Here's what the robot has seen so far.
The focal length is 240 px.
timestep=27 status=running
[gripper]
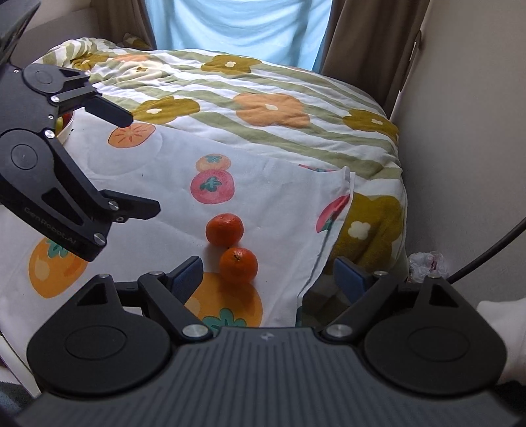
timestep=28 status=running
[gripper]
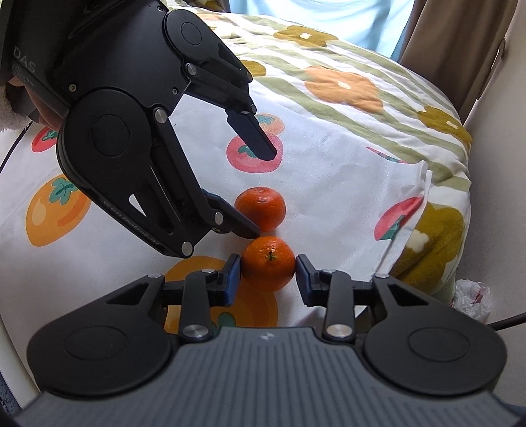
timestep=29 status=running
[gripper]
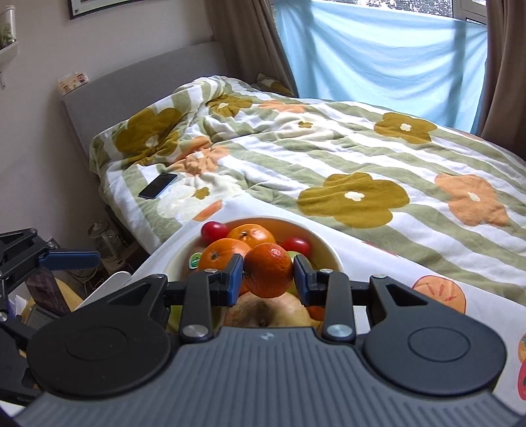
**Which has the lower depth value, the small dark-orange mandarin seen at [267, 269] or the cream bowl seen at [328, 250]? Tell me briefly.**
the small dark-orange mandarin

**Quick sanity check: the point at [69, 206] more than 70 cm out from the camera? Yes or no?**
yes

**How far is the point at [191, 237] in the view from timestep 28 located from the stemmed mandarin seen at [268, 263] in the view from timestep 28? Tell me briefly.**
It's about 4.5 cm.

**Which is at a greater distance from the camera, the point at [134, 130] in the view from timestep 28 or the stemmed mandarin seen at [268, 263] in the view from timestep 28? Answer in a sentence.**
The stemmed mandarin seen at [268, 263] in the view from timestep 28 is farther.

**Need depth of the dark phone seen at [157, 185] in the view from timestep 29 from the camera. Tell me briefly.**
That's 79.4 cm.

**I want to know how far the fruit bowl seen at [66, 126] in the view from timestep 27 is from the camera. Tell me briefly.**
The depth is 30.8 cm.

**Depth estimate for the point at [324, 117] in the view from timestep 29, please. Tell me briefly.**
The depth is 104.9 cm.

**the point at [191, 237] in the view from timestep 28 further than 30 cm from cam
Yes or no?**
no

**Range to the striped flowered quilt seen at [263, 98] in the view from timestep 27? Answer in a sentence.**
The striped flowered quilt seen at [263, 98] in the view from timestep 27 sits about 87.9 cm away.

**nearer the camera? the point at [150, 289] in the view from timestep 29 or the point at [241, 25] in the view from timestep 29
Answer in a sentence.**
The point at [150, 289] in the view from timestep 29 is closer to the camera.

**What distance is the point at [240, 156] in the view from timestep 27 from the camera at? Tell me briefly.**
I'd estimate 35.8 cm.

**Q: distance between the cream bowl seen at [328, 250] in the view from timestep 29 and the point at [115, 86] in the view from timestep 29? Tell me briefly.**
Close to 121.6 cm.

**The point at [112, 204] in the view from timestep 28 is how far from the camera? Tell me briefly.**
About 8.4 cm.

